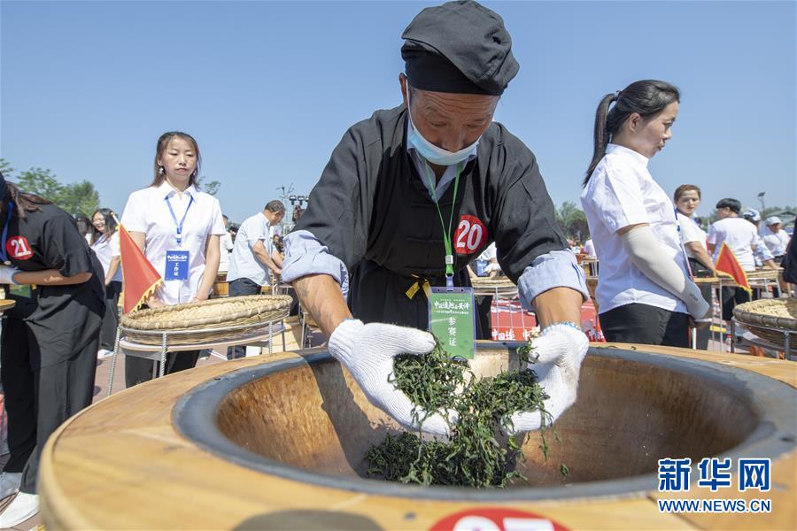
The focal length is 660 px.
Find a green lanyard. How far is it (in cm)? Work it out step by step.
Location: (443, 223)
Endpoints: (425, 160), (451, 287)
Size in the image = √((451 - 425)² + (287 - 160)²) = 130 px
Physical size ≈ 27.8 cm
Depth = focal length · physical size / size in the image = 660 · 27.8 / 130 = 141.1 cm
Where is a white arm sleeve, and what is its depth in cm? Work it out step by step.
Location: (662, 269)
Endpoints: (627, 232), (705, 315)
Size in the image = √((705 - 627)² + (315 - 232)²) = 114 px
Physical size ≈ 30.3 cm
Depth = focal length · physical size / size in the image = 660 · 30.3 / 114 = 175.4 cm
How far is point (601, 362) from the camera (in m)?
1.264
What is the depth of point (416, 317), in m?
1.577
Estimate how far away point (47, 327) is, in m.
2.191
